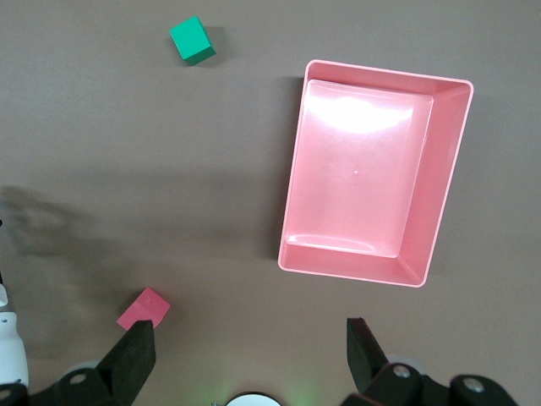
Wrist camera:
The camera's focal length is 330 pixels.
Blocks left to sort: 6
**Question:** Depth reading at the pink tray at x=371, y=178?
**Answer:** 593 mm

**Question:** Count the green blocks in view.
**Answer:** There is one green block.

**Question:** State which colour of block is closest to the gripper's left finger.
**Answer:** The pink one

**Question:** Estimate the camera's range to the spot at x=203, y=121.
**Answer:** 581 mm

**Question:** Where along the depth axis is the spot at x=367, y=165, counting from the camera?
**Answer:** 588 mm

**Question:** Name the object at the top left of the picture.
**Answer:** A green block

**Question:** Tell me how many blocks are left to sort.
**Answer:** 6 blocks

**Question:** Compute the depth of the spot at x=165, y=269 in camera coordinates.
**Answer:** 648 mm

